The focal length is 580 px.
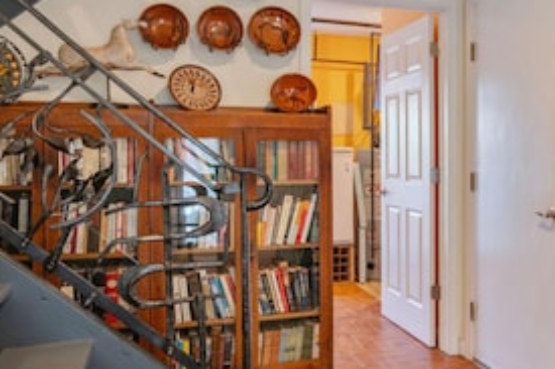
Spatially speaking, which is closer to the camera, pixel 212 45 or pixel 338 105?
pixel 212 45

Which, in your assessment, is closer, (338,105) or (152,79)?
(152,79)

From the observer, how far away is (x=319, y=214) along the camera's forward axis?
303 centimetres

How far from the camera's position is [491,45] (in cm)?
303

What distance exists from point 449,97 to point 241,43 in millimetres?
1231

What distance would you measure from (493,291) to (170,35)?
2168mm

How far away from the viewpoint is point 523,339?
9.31 ft

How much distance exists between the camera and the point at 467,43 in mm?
3260

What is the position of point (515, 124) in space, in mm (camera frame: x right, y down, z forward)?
(1221, -310, 2804)

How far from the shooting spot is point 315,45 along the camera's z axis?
590cm

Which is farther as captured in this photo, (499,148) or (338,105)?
(338,105)

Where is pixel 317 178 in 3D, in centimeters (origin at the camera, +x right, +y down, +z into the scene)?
(22, -3, 302)

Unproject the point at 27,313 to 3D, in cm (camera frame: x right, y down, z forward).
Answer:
(-73, 39, 202)

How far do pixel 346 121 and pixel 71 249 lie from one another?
3738 millimetres

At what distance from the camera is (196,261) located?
2.96m

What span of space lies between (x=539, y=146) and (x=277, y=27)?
1485mm

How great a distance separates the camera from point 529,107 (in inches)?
105

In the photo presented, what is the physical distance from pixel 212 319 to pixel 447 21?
211 cm

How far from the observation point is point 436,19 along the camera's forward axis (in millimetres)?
3457

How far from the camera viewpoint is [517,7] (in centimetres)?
277

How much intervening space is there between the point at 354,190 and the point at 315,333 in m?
2.69
